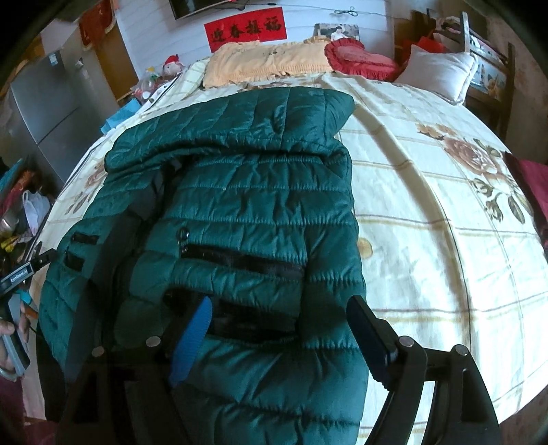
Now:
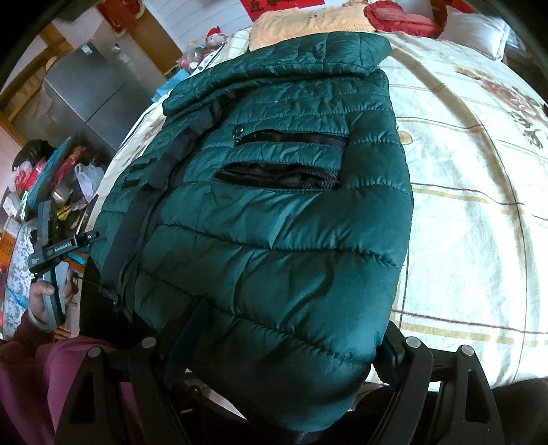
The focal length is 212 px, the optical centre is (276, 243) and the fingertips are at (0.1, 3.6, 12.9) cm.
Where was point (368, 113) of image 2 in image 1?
[330, 232]
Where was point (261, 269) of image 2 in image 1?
[237, 427]
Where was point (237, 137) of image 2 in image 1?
[182, 243]
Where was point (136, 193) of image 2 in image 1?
[82, 291]
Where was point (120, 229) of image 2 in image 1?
[73, 332]
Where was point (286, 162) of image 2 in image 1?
[240, 303]
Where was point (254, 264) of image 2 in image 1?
[228, 419]
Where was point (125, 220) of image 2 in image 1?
[75, 326]
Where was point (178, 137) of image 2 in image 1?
[119, 217]
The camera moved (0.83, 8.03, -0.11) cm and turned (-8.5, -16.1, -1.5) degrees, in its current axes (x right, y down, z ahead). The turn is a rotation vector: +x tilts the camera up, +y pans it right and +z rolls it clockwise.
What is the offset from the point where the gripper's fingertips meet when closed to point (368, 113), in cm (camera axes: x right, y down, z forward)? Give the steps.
Match in image 1: (330, 232)
Lens distortion: too large to triangulate
Estimated depth: about 14.4 cm
Right of the camera: about 7.9 cm
Down from the camera: about -11.2 cm
From the fingertips = (right, down, depth) - fingertips = (7.9, -11.2, 14.4) - (0.1, 3.6, 12.9) = (7.8, -14.8, 1.5) cm
If I closed now, would that point be between the fingertips? no
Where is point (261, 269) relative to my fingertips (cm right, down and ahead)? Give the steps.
Match in image 1: (237, 427)
Lens distortion: too large to triangulate
Estimated depth: about 11.1 cm
Right of the camera = (x - centre x) * depth / focal length = (261 - 276) * 11.1 / 212 = -0.8 cm
Down from the camera = (y - centre y) * depth / focal length = (269 - 243) * 11.1 / 212 = 1.4 cm
From the fingertips = (right, down, depth) - fingertips = (-0.8, 1.4, 11.1) - (0.1, 3.6, 12.9) = (-0.9, -2.2, -1.8) cm
If I closed now, would that point be between the fingertips? no
